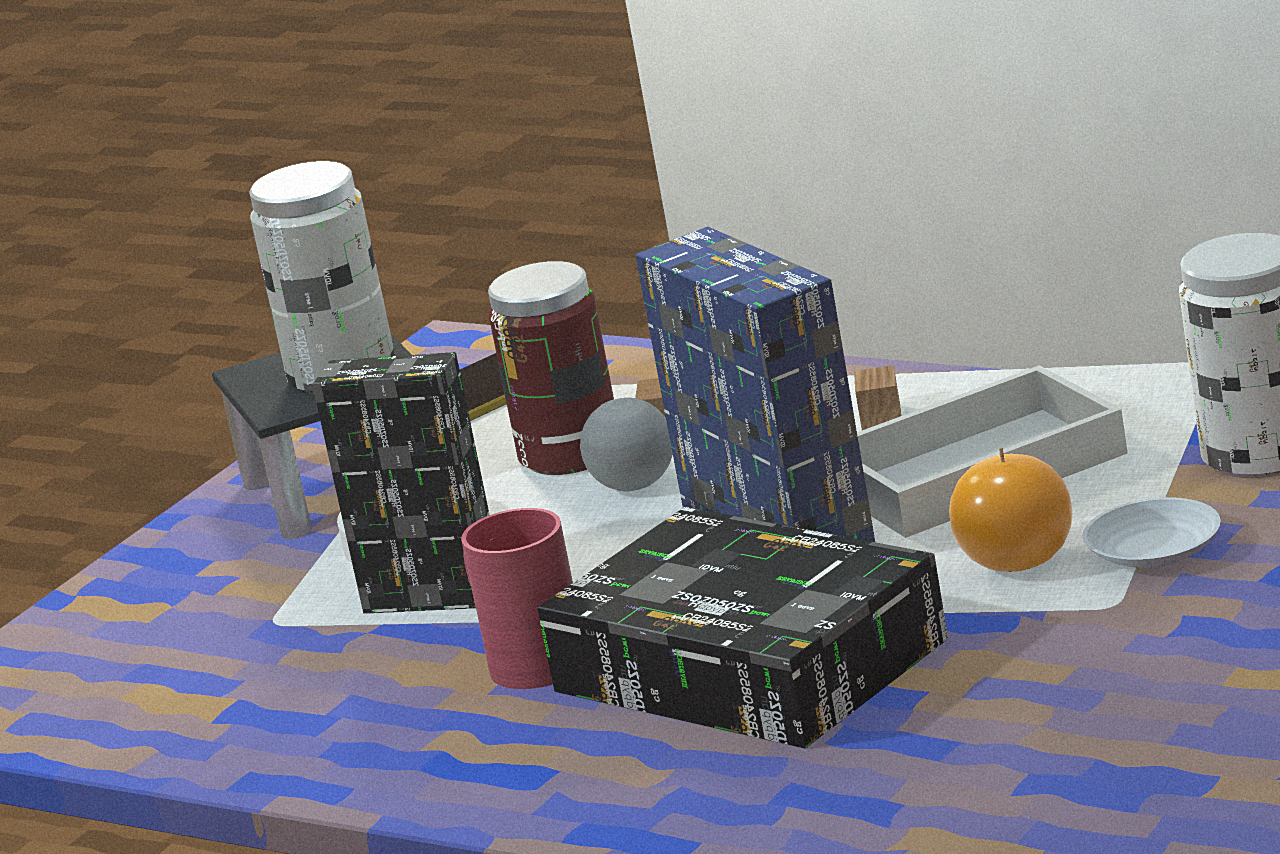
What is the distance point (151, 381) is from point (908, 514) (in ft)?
8.720

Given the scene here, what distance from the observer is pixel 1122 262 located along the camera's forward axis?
137.22 inches

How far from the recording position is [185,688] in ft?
9.507

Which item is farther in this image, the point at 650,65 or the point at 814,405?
the point at 650,65

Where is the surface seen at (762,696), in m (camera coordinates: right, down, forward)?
(0.076, 0.167, 2.669)

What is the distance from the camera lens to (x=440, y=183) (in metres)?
5.933

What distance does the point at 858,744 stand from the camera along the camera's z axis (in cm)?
265.9

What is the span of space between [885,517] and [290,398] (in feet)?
1.495

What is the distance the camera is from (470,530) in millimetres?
2810

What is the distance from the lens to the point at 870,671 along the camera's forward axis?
8.878 ft

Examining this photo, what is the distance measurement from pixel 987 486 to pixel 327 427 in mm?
449

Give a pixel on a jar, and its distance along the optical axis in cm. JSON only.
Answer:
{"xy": [549, 361], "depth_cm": 307.0}

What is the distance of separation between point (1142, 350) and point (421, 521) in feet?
2.721

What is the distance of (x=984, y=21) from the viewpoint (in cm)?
345.7

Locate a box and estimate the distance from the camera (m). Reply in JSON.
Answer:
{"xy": [403, 477], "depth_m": 2.901}

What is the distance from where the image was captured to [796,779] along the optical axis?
263.2 centimetres

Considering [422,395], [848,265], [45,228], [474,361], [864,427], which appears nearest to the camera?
[422,395]

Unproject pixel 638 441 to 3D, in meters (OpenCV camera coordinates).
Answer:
(-0.001, 0.010, 3.026)
